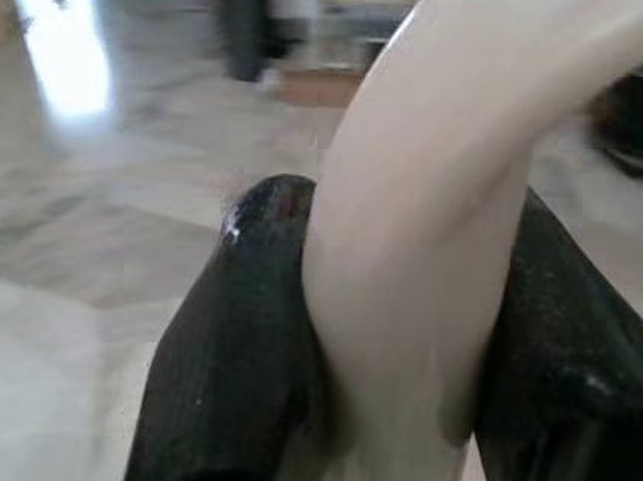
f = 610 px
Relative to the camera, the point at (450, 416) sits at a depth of 7.0 cm.
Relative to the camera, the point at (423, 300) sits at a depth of 5.8 cm.
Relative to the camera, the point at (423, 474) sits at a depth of 7.7 cm.
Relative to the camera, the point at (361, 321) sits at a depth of 6.1 cm.
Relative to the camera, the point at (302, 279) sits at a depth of 6.6 cm.
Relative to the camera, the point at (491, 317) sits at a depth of 6.3 cm.
